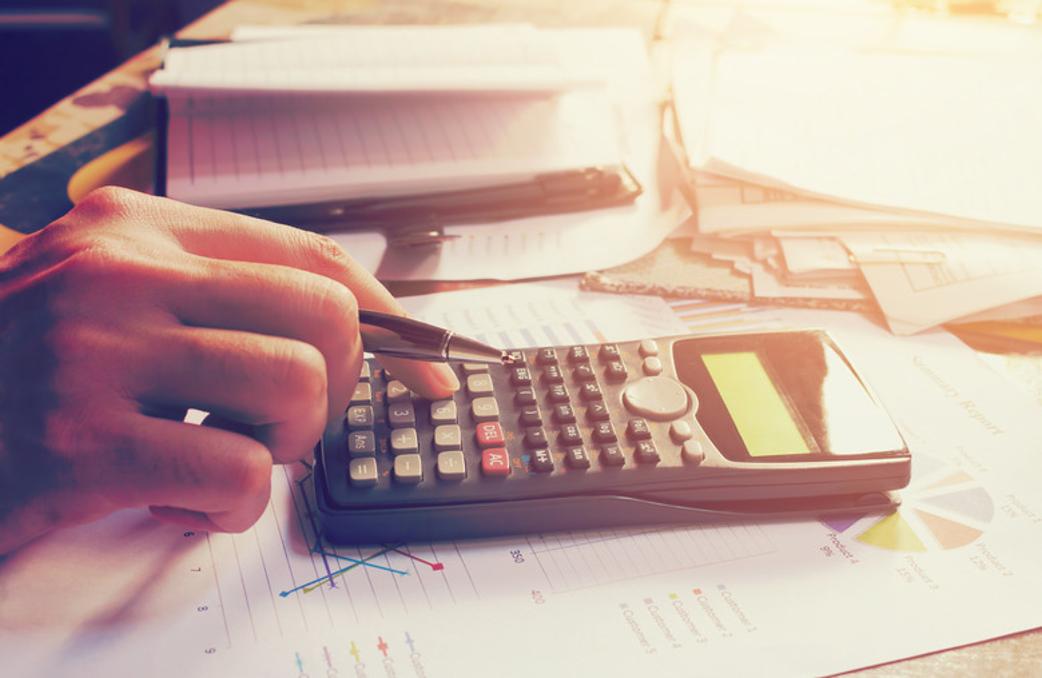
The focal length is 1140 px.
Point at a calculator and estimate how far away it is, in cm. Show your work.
Location: (611, 439)
Opposite edges: (318, 463), (887, 419)
Size in pixels = √((887 − 318)² + (463 − 419)²) = 571 px
True size ≈ 15.2 cm
Distance from the camera = focal length × true size / size in pixels = 1140 × 15.2 / 571 = 30.3 cm
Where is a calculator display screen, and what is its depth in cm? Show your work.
Location: (783, 399)
Opposite edges: (676, 365), (903, 442)
Size in pixels = √((903 − 676)² + (442 − 365)²) = 240 px
True size ≈ 6.7 cm
Distance from the camera = focal length × true size / size in pixels = 1140 × 6.7 / 240 = 31.8 cm
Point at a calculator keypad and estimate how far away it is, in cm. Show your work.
Location: (517, 427)
Opposite edges: (322, 451), (696, 403)
Size in pixels = √((696 − 322)² + (451 − 403)²) = 377 px
True size ≈ 10.1 cm
Distance from the camera = focal length × true size / size in pixels = 1140 × 10.1 / 377 = 30.5 cm
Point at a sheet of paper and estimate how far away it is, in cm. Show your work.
Location: (378, 144)
Opposite edges: (170, 156), (615, 132)
Size in pixels = √((615 − 170)² + (156 − 132)²) = 446 px
True size ≈ 16.4 cm
Distance from the camera = focal length × true size / size in pixels = 1140 × 16.4 / 446 = 41.9 cm
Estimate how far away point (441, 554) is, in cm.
28.7
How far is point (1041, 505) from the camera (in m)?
0.31
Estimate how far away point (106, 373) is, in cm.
26.4
